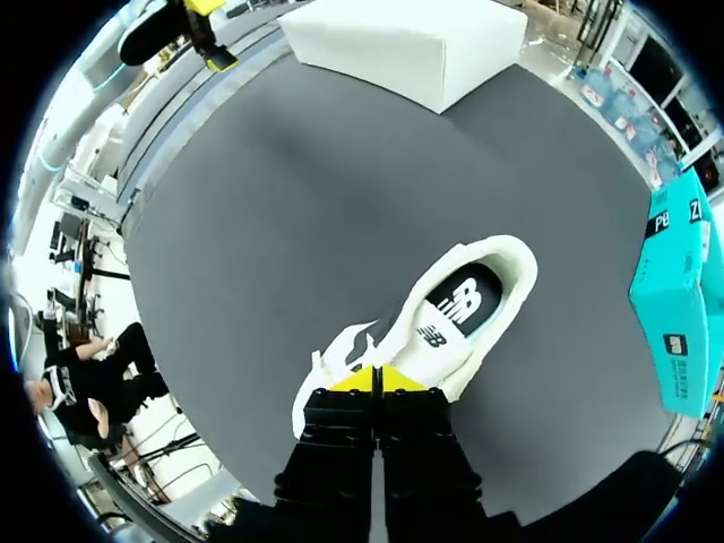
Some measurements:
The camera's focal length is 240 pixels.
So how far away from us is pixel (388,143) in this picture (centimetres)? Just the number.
28.8

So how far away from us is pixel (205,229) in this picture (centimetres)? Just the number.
31.6

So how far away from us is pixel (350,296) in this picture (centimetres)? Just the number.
26.8

